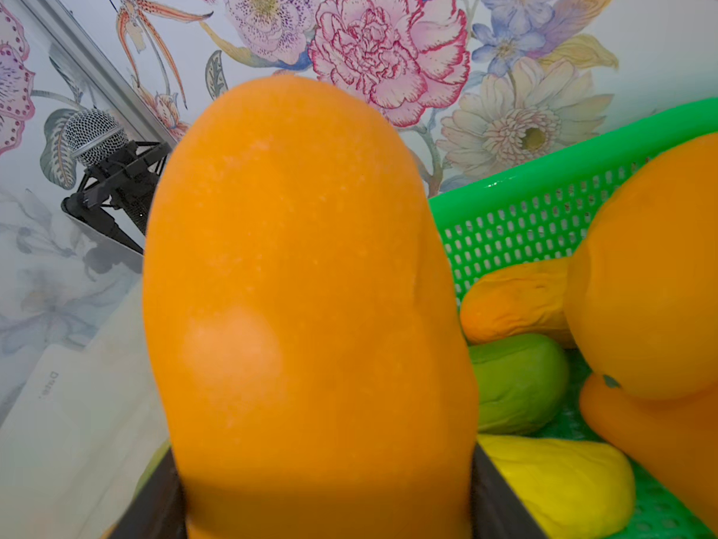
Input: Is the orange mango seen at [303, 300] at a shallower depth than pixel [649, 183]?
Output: yes
